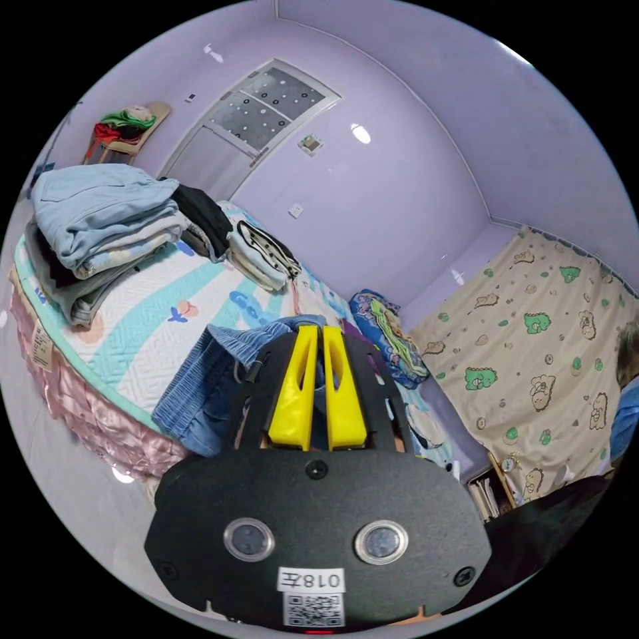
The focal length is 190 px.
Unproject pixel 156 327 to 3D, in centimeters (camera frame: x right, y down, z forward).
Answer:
(-36.8, 0.4, 31.9)

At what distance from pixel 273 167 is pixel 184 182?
42.68 inches

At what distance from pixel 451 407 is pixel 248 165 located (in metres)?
3.203

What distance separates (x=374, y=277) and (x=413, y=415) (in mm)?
1772

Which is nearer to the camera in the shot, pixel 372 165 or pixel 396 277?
pixel 372 165

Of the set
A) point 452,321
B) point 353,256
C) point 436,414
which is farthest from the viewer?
point 353,256

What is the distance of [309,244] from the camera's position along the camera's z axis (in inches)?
81.02

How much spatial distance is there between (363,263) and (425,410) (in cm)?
182.0

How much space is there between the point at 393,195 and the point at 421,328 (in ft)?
5.468

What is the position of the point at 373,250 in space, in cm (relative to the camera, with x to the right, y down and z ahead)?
(65.9, -94.0, 219.7)

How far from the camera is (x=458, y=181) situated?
5.547 ft

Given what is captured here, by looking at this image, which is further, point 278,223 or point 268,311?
point 278,223

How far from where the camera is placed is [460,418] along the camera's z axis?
1.251 m

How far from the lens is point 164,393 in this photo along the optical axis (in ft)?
0.880

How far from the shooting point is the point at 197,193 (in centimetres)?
68.2

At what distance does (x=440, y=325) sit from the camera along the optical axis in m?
1.930

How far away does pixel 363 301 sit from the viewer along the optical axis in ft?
7.397

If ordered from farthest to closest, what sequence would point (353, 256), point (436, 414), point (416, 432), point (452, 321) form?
point (353, 256)
point (452, 321)
point (436, 414)
point (416, 432)

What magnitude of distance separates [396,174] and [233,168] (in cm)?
185.6

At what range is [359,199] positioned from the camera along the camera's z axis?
6.021ft

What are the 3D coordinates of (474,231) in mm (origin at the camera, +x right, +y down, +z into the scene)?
(2399, -1467, 2108)

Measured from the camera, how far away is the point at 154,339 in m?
0.302
